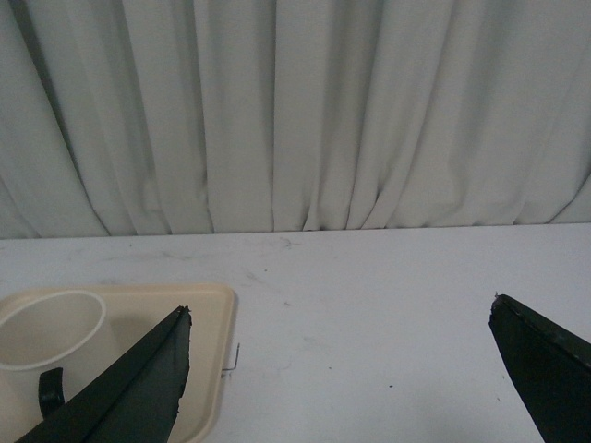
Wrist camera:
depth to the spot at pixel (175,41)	428 millimeters.
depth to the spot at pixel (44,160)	509 millimeters.
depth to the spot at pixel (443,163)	545 millimeters.
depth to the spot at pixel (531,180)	570 millimeters.
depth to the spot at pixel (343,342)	416 millimeters.
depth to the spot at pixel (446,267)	536 millimeters.
